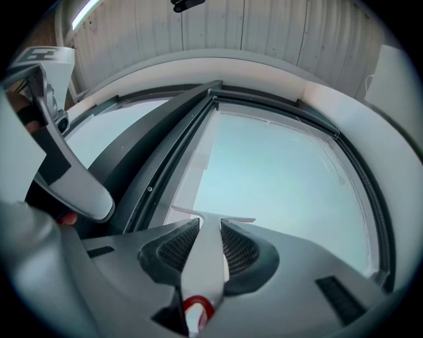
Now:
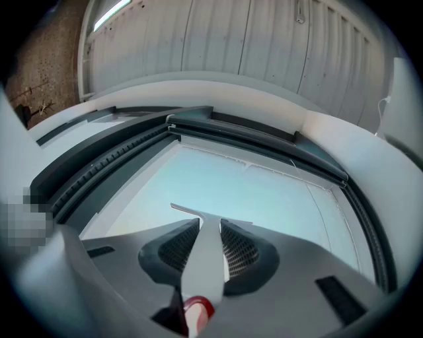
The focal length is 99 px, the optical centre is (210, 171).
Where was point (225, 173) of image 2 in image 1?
[257, 127]
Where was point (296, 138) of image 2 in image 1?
[298, 104]
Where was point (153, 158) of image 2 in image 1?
[209, 119]
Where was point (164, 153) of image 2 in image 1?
[212, 117]
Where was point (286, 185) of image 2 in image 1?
[295, 134]
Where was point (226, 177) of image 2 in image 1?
[259, 128]
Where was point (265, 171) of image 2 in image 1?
[280, 126]
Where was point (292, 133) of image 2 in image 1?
[295, 101]
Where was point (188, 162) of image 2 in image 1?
[231, 121]
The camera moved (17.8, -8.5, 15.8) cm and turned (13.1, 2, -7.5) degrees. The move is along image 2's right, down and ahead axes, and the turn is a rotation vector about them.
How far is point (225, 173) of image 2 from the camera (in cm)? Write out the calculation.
Match in image 1: (257, 127)
Lens distortion: too large to triangulate
Estimated depth ≈ 29.8 cm
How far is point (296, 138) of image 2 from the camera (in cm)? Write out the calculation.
Match in image 1: (298, 104)
Lens distortion: too large to triangulate
Estimated depth ≈ 75.8 cm
